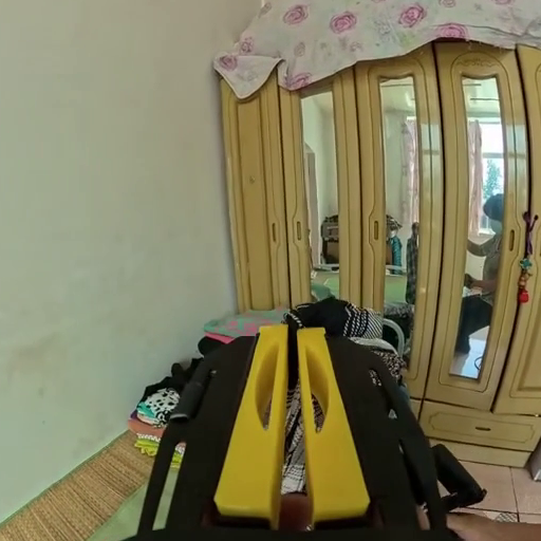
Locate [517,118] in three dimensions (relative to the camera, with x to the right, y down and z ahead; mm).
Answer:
(1390, -991, 1277)

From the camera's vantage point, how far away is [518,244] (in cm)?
138.3

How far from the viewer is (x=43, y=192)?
3.698ft

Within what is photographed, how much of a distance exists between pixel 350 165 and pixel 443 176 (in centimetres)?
59.8

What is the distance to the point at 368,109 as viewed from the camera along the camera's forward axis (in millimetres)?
1790

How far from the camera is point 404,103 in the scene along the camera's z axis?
1692mm

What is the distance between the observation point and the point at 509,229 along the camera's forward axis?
1.406 m

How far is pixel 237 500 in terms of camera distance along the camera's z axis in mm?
53

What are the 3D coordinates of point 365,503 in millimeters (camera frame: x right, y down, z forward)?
(21, 51, 50)

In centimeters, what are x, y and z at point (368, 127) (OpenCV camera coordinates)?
(61.4, -96.8, 181.5)

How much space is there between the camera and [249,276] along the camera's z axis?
2.477 meters

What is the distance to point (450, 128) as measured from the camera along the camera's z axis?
1518 mm

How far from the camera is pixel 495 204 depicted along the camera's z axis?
147.1cm
